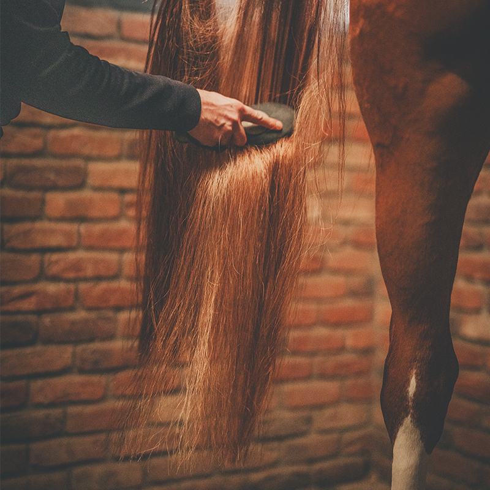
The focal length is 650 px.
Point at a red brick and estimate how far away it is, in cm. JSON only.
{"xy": [45, 173], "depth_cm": 180.0}
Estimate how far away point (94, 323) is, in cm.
187.7
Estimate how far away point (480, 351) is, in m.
1.901
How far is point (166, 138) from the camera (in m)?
1.255
